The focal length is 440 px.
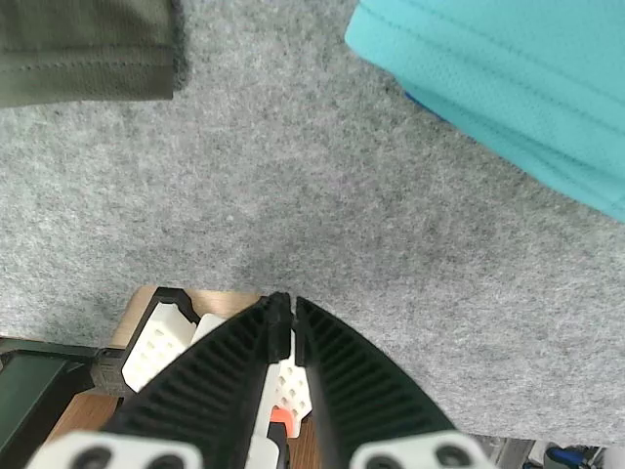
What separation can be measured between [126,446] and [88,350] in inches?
8.55

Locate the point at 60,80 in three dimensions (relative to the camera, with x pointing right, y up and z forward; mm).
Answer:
(-85, 50, 144)

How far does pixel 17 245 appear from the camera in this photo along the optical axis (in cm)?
22.1

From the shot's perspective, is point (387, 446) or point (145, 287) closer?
point (387, 446)

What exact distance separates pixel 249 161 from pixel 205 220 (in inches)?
1.48

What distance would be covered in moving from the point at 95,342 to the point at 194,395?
0.649ft

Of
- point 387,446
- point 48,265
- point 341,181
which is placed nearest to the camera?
point 387,446

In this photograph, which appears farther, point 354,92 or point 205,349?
point 354,92

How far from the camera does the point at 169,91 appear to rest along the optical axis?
0.163 metres

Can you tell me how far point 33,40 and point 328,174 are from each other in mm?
109

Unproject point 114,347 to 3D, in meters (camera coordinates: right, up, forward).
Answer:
(-0.122, -0.066, 0.260)

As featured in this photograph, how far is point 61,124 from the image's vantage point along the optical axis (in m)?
0.182

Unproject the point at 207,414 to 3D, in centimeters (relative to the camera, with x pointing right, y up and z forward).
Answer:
(-2.2, -3.5, 8.5)

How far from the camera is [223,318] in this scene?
23.8 cm

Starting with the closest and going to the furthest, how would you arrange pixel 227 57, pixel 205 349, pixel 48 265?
pixel 205 349 → pixel 227 57 → pixel 48 265

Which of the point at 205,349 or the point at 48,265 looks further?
the point at 48,265

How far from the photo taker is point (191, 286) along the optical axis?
0.726 feet

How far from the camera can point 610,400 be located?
238 millimetres

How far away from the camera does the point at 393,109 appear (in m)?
0.165

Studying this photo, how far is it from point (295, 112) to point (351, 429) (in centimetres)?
12.1

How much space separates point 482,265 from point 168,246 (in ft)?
0.481

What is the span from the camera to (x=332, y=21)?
151mm

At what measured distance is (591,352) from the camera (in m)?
0.221
